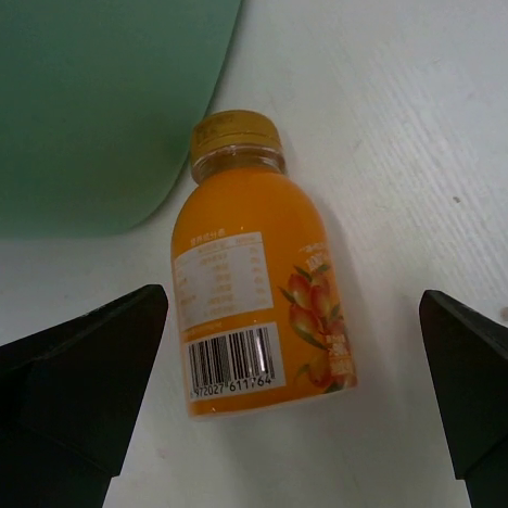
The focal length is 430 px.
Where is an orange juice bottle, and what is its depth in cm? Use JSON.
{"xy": [264, 337], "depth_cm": 13.1}
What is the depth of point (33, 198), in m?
0.138
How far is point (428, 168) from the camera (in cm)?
19.0
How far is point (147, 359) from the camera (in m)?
0.136
